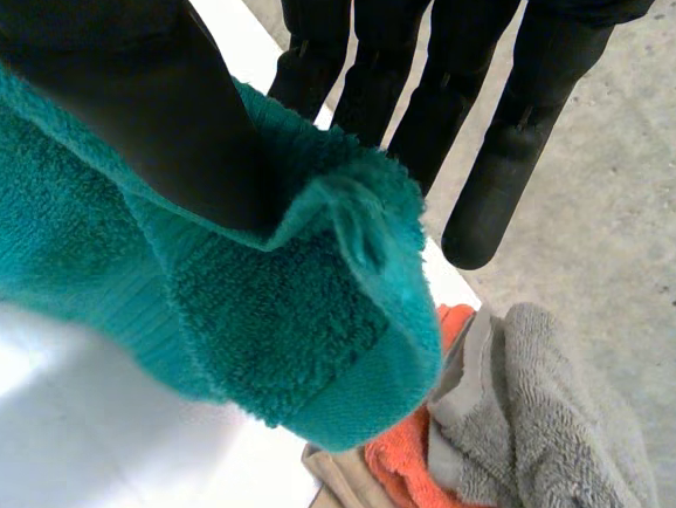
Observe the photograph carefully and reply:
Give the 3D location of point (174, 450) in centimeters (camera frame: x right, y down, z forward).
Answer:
(-10.0, 12.1, 28.0)

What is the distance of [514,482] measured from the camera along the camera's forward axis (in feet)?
0.919

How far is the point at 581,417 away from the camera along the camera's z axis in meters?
0.295

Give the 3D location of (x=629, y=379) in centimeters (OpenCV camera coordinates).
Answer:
(42.6, 18.4, 68.1)

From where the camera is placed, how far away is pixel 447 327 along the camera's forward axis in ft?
1.371

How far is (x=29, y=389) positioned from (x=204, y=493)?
118 mm

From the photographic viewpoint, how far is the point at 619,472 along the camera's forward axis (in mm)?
283

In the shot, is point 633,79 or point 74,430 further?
point 633,79

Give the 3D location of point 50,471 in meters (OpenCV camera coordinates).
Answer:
(-0.149, 0.113, 0.233)

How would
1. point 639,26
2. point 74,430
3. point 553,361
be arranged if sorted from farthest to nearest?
point 639,26, point 553,361, point 74,430

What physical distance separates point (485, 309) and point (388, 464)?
0.682 feet

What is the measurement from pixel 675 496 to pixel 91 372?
869 millimetres

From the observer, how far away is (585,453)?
10.53 inches

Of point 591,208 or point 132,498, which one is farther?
point 591,208

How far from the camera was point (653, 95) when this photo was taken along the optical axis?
0.532 metres

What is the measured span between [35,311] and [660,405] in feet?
2.595

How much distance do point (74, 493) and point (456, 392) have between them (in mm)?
222

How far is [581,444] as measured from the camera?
0.272 m

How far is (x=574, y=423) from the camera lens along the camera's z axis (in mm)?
284

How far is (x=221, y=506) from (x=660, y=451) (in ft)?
2.359

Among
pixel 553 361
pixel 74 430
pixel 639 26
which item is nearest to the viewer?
pixel 74 430

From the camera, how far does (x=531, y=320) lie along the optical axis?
386mm

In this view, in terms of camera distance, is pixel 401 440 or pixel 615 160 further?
pixel 615 160
